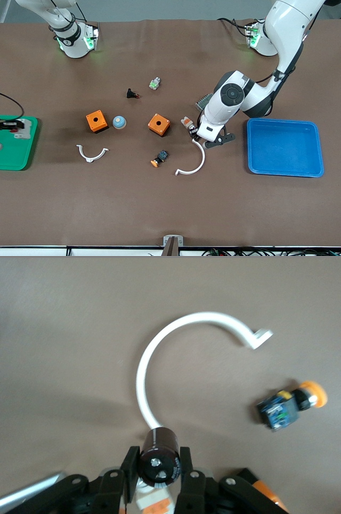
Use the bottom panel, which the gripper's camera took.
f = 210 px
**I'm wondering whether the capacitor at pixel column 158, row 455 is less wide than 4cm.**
yep

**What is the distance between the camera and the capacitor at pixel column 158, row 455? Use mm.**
Maybe 136mm.

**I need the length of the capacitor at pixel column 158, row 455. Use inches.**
Estimated 1.8in.

